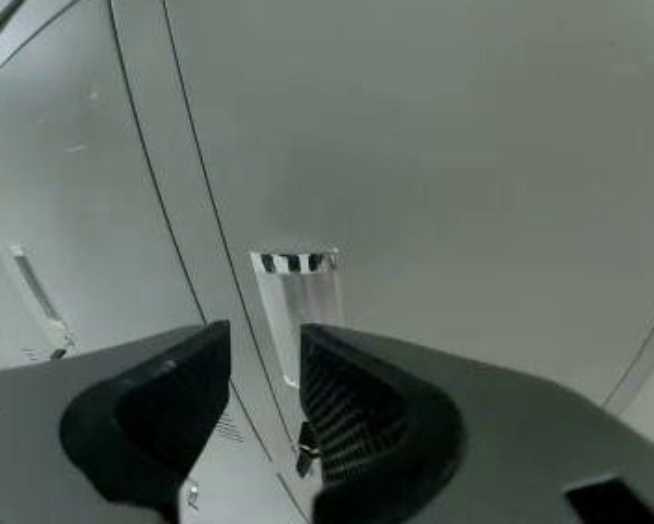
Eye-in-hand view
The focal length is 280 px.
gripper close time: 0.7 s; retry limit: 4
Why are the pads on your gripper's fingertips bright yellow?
They aren't yellow; the pads on my fingertips are black.
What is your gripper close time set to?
0.7 s
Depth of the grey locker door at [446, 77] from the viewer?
85mm
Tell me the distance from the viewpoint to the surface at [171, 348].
79mm
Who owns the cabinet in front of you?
I can't tell from the photo who owns the cabinet.
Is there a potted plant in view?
No, there isn't.
